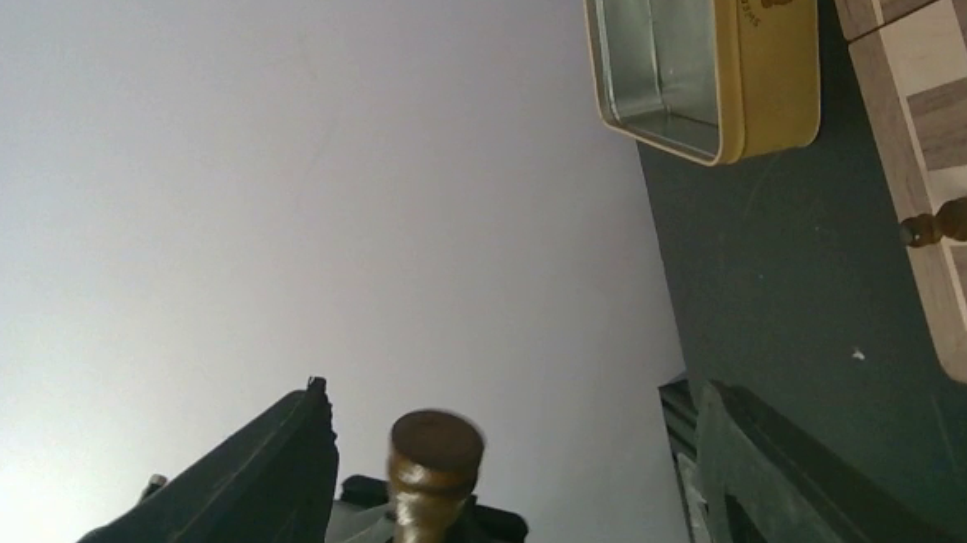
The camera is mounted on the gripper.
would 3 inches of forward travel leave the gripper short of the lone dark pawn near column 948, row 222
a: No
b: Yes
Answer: b: Yes
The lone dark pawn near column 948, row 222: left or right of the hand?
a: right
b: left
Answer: a: right
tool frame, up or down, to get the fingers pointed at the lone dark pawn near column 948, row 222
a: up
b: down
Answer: b: down
